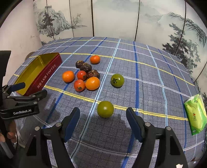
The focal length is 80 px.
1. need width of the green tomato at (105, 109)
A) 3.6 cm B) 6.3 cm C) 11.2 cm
A
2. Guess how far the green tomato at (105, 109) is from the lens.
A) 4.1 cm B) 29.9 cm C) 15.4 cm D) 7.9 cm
C
